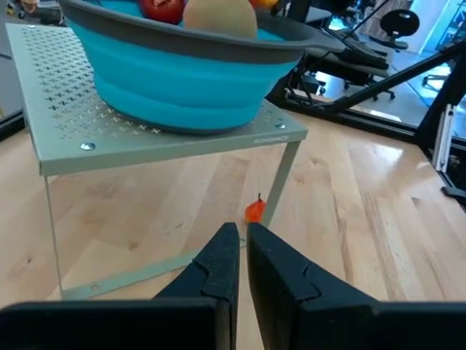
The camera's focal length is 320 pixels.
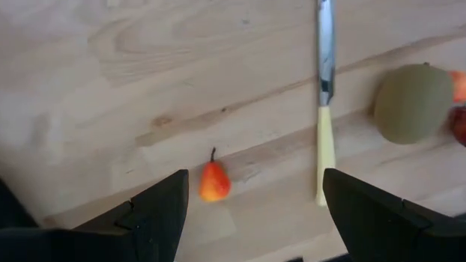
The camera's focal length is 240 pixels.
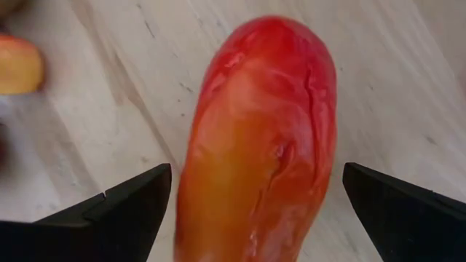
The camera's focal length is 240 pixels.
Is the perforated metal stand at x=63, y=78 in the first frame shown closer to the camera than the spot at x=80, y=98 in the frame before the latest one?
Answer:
no
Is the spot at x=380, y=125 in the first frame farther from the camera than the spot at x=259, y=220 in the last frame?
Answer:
yes
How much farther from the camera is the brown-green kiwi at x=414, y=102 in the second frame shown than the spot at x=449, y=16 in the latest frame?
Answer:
9.0 centimeters
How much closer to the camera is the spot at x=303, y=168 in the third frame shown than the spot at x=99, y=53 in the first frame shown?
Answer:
12.7 centimeters
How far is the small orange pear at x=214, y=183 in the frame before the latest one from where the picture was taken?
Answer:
~22.6 centimeters
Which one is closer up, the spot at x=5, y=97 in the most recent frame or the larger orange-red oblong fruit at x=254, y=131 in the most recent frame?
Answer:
the larger orange-red oblong fruit at x=254, y=131 in the most recent frame
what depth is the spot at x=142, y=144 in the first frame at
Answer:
~21.7 centimeters
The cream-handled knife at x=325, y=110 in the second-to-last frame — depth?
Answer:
~22.9 centimeters
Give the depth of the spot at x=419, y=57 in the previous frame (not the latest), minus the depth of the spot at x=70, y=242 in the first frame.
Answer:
-8.4 centimeters
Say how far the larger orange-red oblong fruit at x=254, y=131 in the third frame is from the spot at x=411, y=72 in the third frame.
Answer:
~9.8 centimeters
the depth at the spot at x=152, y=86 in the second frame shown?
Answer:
~20.9 centimeters
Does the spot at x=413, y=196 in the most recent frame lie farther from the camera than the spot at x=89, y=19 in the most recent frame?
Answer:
no
